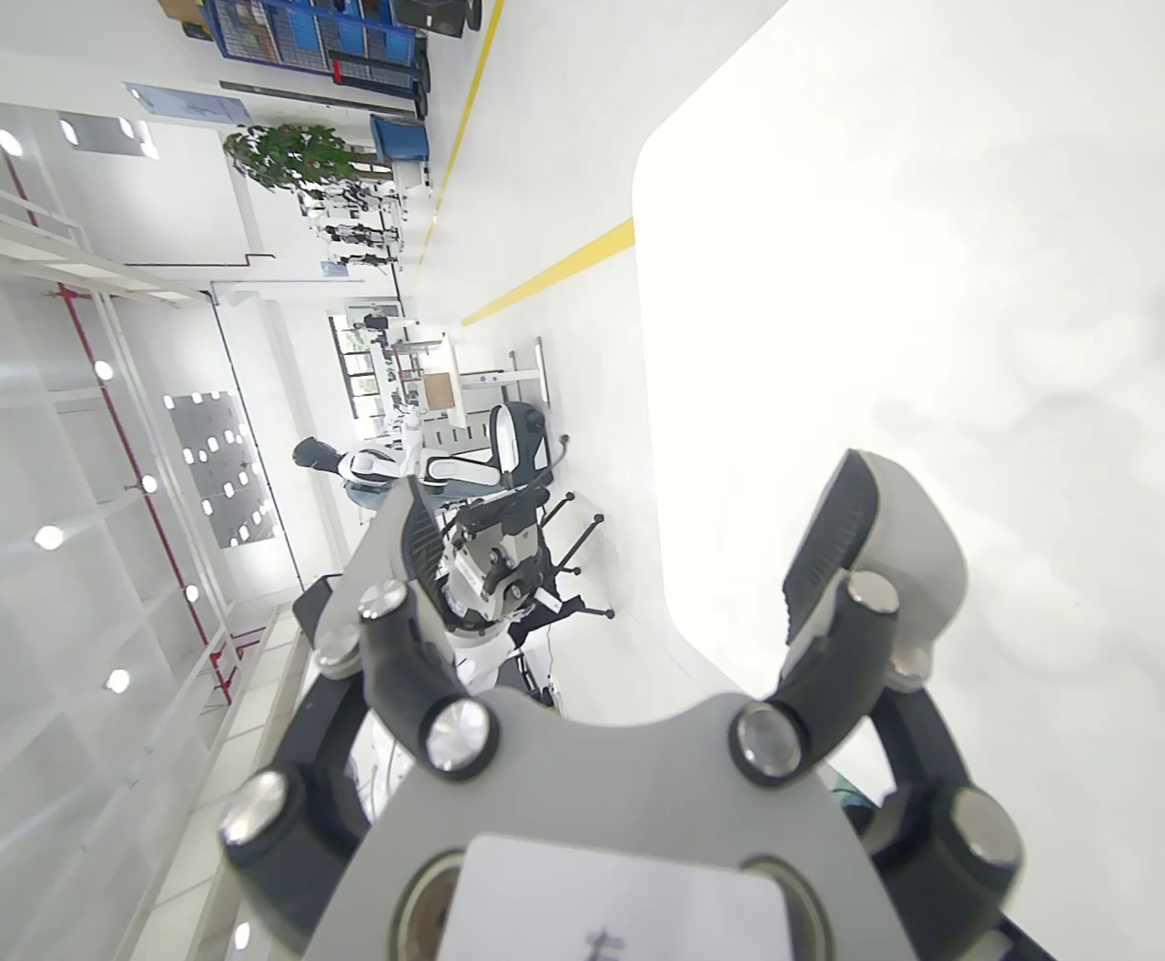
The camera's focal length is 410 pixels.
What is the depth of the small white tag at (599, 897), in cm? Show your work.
True size ≈ 3.6 cm
Opposite edges: (454, 897), (783, 897)
Size in the image = 783 − 454 = 329 px
Depth = focal length × true size ÷ size in the image = 410 × 3.6 ÷ 329 = 4.5 cm
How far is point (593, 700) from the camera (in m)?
3.12
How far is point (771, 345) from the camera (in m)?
0.33
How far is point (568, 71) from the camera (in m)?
1.79
